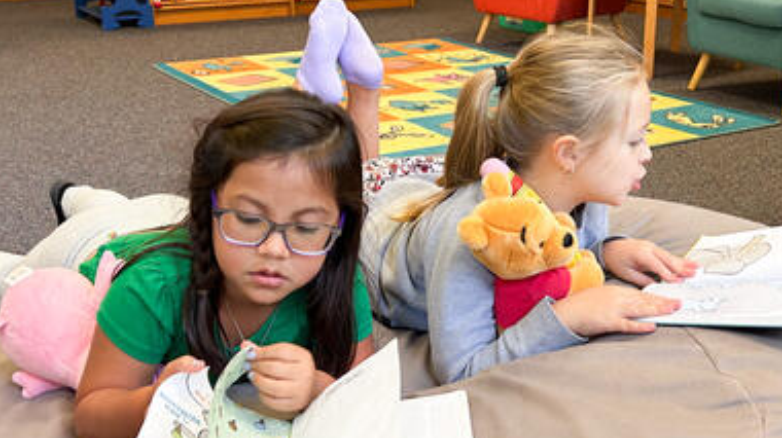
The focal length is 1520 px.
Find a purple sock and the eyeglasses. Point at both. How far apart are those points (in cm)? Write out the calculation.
Purple sock: at (324, 50), depth: about 231.9 cm
Eyeglasses: at (264, 231), depth: about 159.1 cm
Offset in the image plane: about 28.0 cm
Depth offset = 231.9 - 159.1 = 72.8 cm
Total distance = sqrt(offset in the image plane^2 + depth offset^2) = sqrt(28.0^2 + 72.8^2) = 78.0 cm
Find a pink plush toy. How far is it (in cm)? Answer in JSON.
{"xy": [50, 325], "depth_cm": 173.1}
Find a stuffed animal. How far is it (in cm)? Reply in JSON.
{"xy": [525, 245], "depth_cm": 172.0}
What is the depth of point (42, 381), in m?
1.762
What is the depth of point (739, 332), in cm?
172.0
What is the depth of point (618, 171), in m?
1.880
